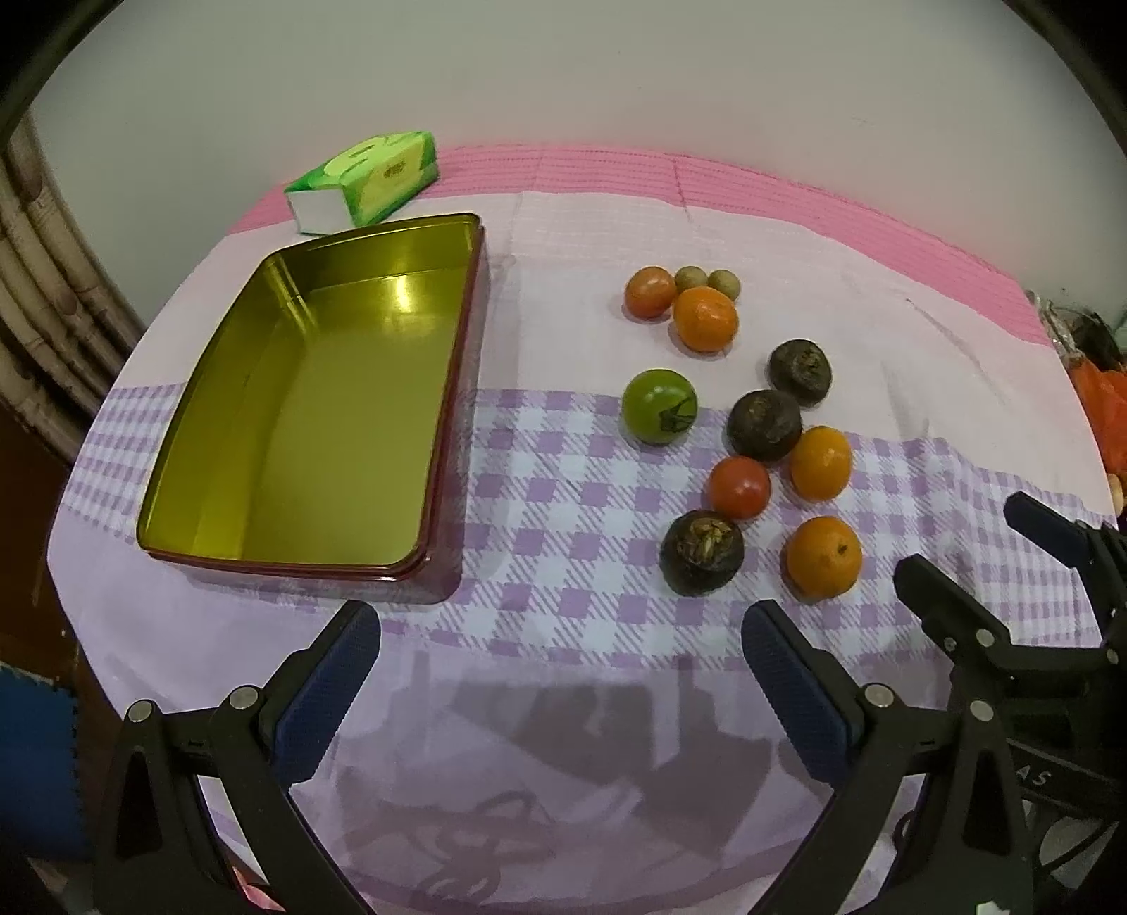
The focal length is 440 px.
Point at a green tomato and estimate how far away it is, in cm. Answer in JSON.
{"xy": [659, 398], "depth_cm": 19.7}
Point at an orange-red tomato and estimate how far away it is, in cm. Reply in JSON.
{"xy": [651, 291], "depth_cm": 24.6}
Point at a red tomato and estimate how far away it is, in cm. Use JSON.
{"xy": [737, 481], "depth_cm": 18.3}
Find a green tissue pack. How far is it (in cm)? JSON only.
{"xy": [361, 186], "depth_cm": 29.3}
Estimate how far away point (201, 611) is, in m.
0.173
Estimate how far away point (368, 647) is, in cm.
9.8
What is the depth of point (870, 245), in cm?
34.2
